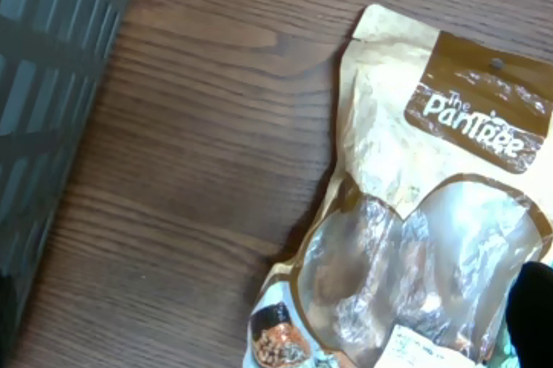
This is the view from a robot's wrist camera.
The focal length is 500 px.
[INFO] the label at pixel (485, 95) physical width: 69 mm
[INFO] the label at pixel (485, 95) z distance from camera: 262 mm
